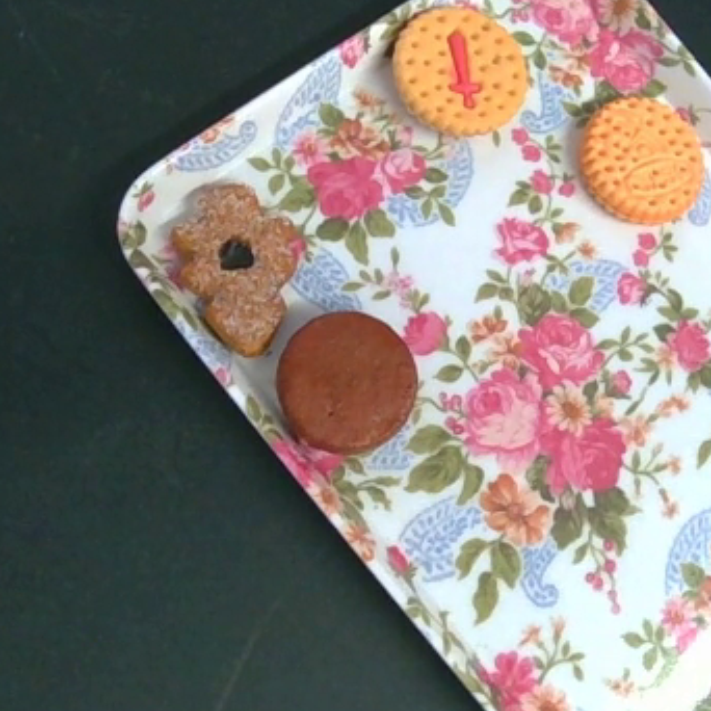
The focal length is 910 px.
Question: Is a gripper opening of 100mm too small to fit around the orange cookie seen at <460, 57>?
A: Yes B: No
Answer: B

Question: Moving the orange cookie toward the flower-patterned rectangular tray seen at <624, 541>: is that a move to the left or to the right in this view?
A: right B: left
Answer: A

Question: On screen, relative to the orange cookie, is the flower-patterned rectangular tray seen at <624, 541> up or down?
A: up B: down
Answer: B

